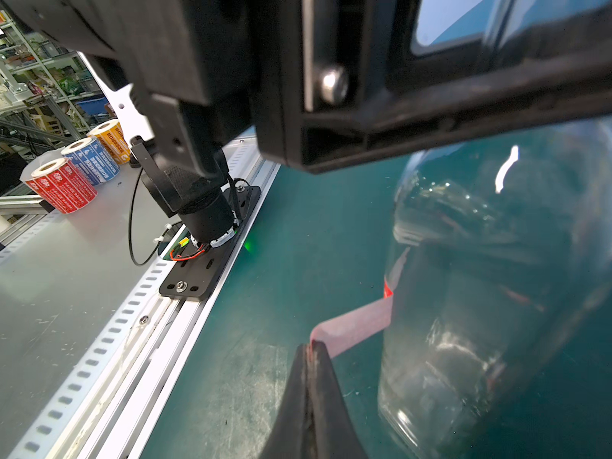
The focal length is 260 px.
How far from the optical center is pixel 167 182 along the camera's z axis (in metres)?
0.276

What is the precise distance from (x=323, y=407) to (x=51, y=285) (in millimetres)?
515

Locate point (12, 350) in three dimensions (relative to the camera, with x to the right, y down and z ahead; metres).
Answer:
(-0.362, 0.139, 0.327)

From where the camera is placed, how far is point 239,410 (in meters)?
0.229

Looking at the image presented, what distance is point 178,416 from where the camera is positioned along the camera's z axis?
23.7 centimetres

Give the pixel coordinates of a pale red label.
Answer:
[356, 325]

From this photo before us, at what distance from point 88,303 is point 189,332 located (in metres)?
0.176

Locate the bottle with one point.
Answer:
[495, 298]

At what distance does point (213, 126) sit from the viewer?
0.197 feet

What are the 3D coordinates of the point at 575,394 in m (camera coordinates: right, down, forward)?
(0.189, 0.108, 0.187)

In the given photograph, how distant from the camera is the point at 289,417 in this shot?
0.215 ft

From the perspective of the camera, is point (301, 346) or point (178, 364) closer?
point (301, 346)

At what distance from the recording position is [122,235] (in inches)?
17.83

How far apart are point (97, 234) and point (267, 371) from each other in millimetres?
426

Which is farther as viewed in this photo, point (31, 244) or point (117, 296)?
point (31, 244)

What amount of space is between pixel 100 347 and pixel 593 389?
453 mm

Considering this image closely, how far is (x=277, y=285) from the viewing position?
0.308 meters

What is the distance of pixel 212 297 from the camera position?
0.318 metres

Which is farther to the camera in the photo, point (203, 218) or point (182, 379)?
point (203, 218)
